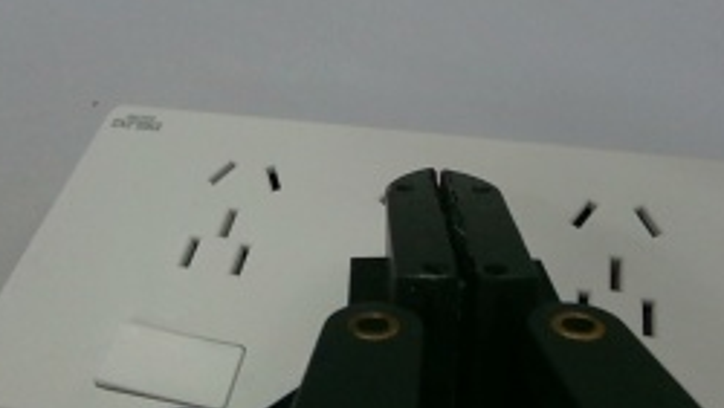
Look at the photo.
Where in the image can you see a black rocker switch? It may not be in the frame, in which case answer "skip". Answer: skip
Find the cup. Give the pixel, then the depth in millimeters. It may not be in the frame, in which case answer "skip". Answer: skip
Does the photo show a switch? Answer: Yes.
